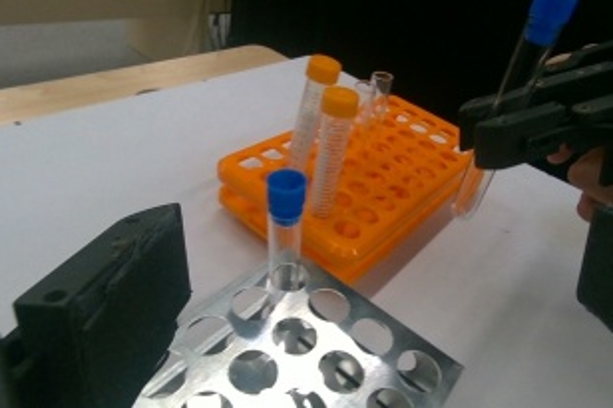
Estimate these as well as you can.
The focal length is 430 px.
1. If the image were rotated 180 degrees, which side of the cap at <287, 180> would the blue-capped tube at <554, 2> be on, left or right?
left
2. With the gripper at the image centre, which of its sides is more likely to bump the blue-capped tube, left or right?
right
